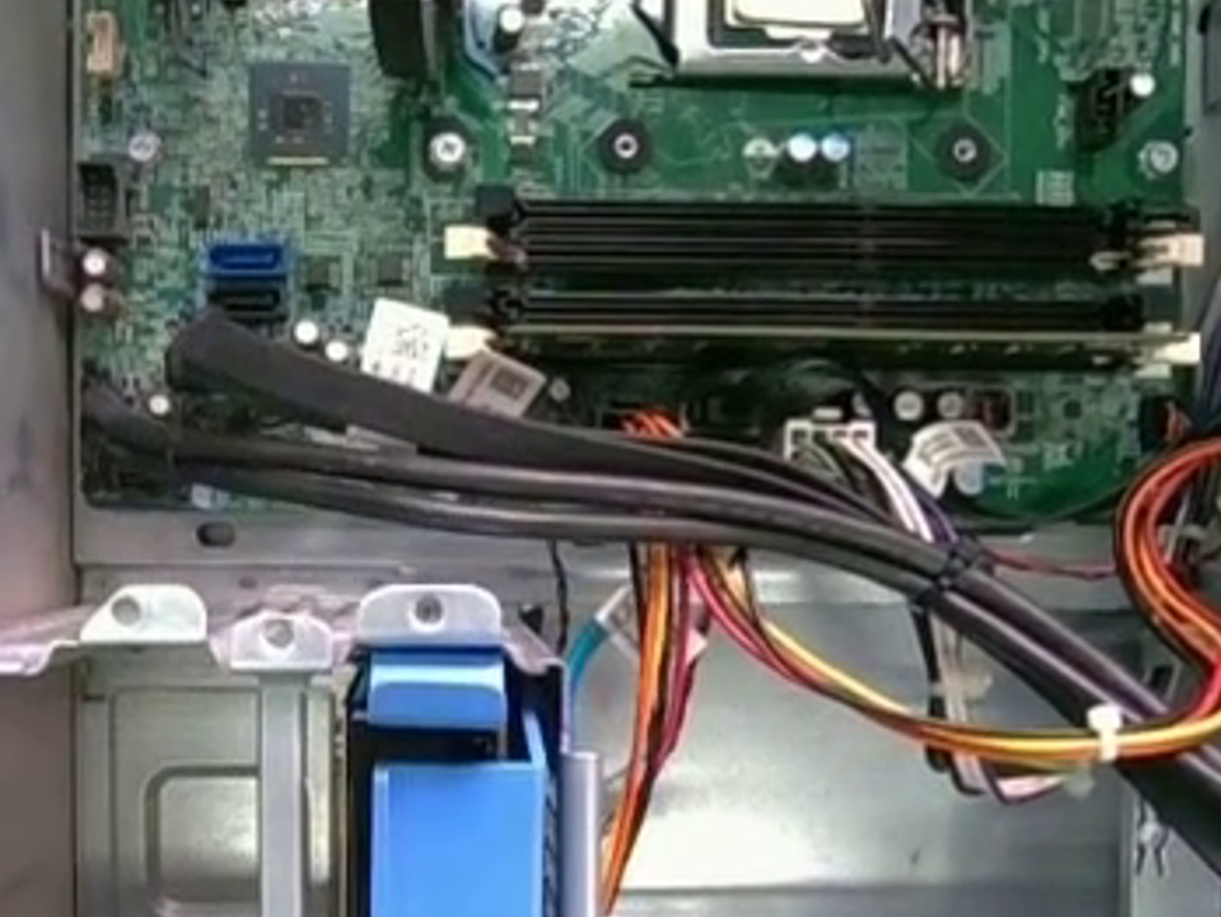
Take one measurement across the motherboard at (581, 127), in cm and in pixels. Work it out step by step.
True size ≈ 24.4 cm
Opposite edges: (75, 127), (1184, 127)
Apparent size = 1184 - 75 = 1109 px
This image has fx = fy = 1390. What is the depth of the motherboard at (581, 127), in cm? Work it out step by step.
Distance = focal length × true size / apparent size = 1390 × 24.4 / 1109 = 30.6 cm
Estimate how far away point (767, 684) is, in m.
0.326
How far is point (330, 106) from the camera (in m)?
0.300
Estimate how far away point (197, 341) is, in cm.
24.7
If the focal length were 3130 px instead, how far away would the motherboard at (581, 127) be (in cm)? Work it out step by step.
Distance = focal length × true size / apparent size = 3130 × 24.4 / 1109 = 68.9 cm
